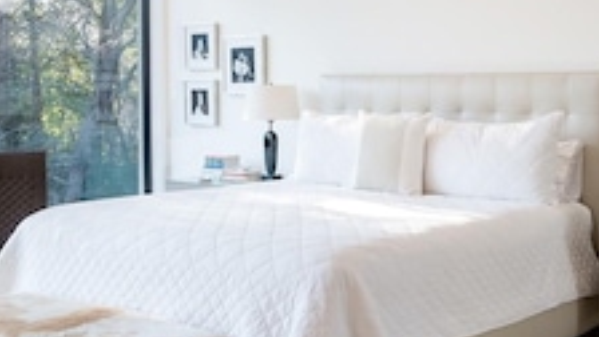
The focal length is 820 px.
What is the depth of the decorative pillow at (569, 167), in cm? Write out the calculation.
Edge pixels: (571, 139), (570, 203)
True span ≈ 31.9 cm
Span in pixels = √((571 − 570)² + (203 − 139)²) = 64 px
Depth = focal length × true span ÷ span in pixels = 820 × 31.9 ÷ 64 = 408.7 cm
